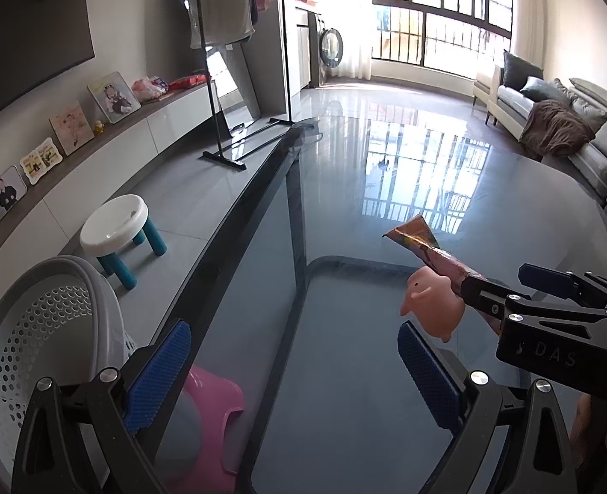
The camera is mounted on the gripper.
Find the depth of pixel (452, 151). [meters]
Roughly 0.36m

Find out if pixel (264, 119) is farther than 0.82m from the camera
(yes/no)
Yes

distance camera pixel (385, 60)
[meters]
Roughly 2.45m

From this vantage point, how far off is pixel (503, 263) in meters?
Roughly 0.20m

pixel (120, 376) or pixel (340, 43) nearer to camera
Pixel (120, 376)

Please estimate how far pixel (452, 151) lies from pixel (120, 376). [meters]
Roughly 0.47m

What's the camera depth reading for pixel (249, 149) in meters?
Roughly 1.32m

